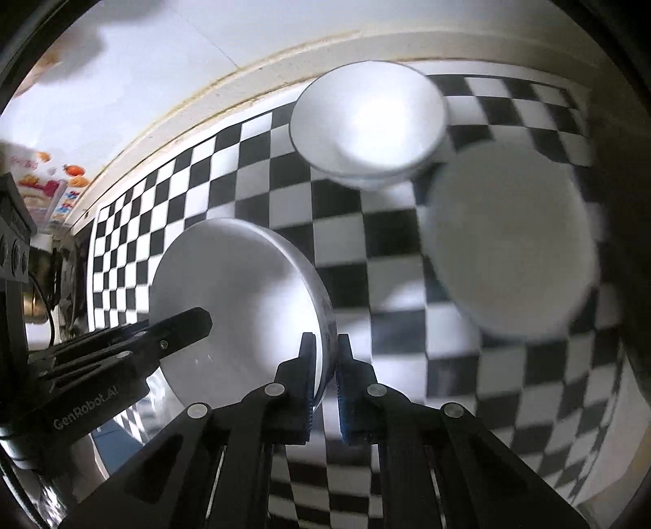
From the lens, the white plate at pixel (508, 244) is about 120mm away.
The picture puts the spot at (476, 119) at a depth of 175mm.
With the spot at (457, 182) set to zero depth, the spot at (227, 286) sits at 32mm.
Of the spot at (203, 212) and the spot at (455, 223), the more remote from the camera is the spot at (203, 212).
